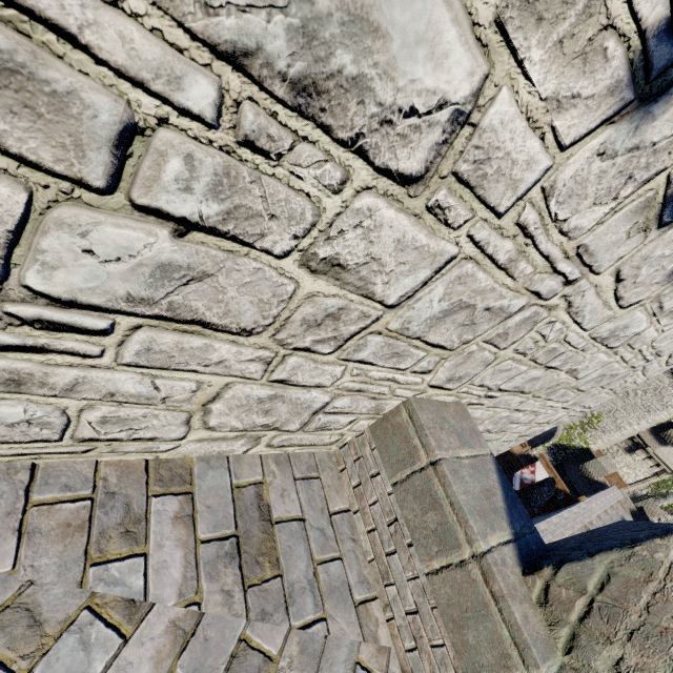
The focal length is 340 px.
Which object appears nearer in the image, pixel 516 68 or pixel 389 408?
pixel 516 68

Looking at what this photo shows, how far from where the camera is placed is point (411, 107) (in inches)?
39.2

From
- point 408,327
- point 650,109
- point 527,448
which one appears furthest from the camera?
point 527,448

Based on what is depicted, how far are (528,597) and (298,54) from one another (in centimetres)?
298

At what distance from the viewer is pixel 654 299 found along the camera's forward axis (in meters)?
2.76

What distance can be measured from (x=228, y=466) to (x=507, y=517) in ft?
7.06

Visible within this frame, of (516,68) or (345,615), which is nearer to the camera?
(516,68)

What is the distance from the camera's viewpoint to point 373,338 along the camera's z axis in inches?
75.7

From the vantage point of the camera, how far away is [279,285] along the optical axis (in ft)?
4.55

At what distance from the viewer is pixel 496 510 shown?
8.31ft

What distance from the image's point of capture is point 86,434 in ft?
5.93

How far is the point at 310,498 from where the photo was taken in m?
2.81

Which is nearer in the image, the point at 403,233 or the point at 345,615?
the point at 403,233

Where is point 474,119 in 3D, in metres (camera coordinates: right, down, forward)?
(0.45, -0.70, 1.08)

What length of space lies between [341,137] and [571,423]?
126 feet

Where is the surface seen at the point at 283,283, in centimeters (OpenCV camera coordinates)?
(-22, -22, 139)

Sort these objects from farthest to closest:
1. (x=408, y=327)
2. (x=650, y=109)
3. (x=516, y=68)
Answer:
(x=408, y=327) > (x=650, y=109) > (x=516, y=68)

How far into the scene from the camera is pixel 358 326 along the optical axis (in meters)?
1.79

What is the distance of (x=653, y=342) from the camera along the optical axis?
375 cm

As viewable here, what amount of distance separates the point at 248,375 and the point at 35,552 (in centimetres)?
133

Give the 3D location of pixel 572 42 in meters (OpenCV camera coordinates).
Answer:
(0.69, -0.86, 0.99)

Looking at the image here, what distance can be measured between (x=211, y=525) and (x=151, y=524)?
363mm

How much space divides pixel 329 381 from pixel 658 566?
2.02 meters
